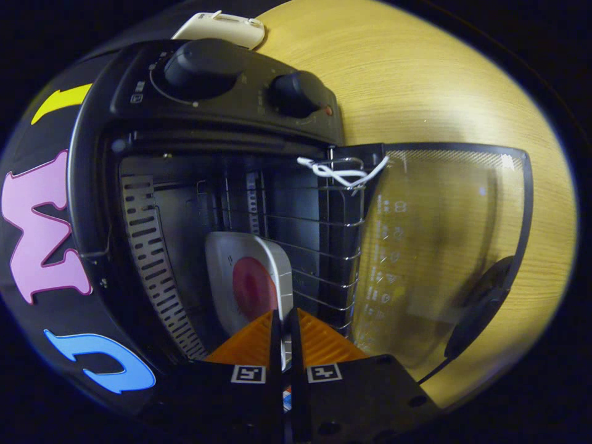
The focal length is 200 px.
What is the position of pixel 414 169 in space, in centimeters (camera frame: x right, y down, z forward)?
(9.9, -5.1, 13.9)

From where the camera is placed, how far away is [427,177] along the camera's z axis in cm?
13.4

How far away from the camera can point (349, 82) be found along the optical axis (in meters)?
0.151

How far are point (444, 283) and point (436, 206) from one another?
77 millimetres

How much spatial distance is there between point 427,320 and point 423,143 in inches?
7.33

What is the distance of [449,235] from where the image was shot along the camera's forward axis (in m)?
0.127

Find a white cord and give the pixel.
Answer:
[343,174]

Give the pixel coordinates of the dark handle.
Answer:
(480,314)

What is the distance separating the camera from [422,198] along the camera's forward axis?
0.457 feet

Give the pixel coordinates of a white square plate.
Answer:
(223, 262)

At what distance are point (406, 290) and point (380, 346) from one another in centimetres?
8.9

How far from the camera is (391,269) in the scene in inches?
6.19

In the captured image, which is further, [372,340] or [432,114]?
[372,340]

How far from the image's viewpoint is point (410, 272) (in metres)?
0.148

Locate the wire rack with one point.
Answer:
(334, 247)

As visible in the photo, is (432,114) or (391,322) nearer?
(432,114)

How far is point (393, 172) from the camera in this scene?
148mm

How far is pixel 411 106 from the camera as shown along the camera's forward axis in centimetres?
12.7

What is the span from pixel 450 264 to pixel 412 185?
8.6cm

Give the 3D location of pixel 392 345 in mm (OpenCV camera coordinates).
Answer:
(108, 154, 155)

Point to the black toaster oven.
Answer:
[92,185]
